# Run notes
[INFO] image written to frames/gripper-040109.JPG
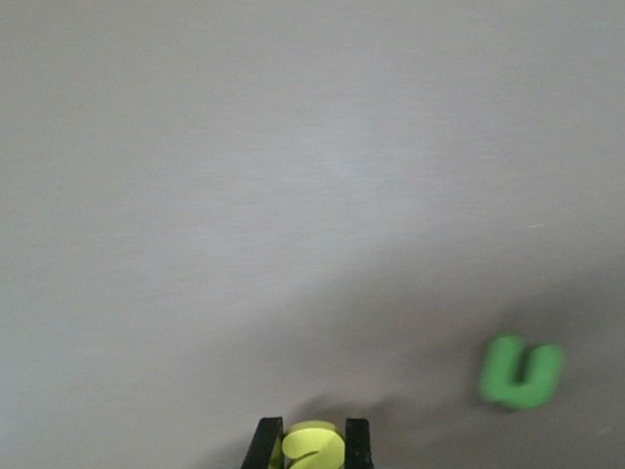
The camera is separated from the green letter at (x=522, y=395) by 166 millimeters.
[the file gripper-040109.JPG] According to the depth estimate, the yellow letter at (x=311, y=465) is 140 millimeters from the camera.
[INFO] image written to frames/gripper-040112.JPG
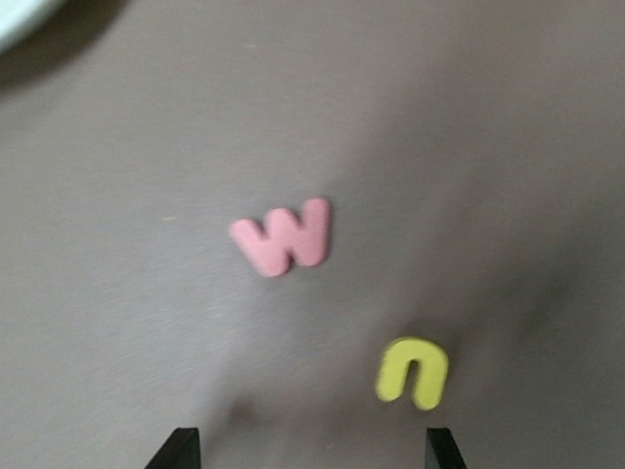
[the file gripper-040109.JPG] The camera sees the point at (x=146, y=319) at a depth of 195 millimeters.
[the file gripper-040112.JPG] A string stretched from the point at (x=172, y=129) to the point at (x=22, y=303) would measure 88 millimeters.
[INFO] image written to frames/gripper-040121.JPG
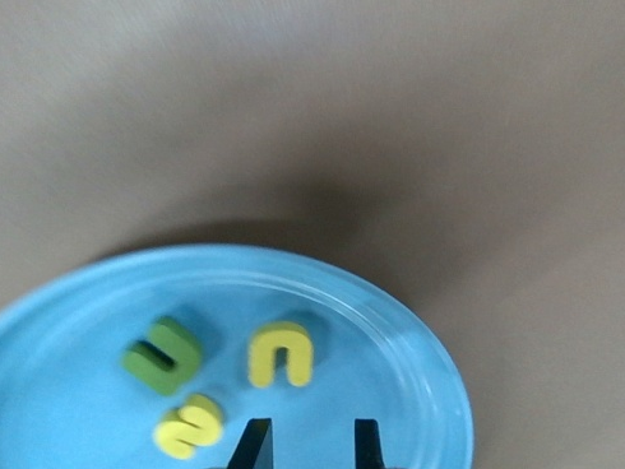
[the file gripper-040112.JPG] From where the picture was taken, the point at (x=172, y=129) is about 194 millimeters away.
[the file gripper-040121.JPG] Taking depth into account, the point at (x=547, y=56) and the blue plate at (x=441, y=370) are 119 millimeters apart.
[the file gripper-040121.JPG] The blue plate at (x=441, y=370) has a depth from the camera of 182 millimeters.
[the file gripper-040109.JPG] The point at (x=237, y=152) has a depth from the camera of 192 millimeters.
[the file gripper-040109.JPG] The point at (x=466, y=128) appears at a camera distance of 179 millimeters.
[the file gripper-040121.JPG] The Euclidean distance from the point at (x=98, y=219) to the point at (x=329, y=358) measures 97 millimeters.
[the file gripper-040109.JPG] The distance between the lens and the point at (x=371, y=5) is 187 millimeters.
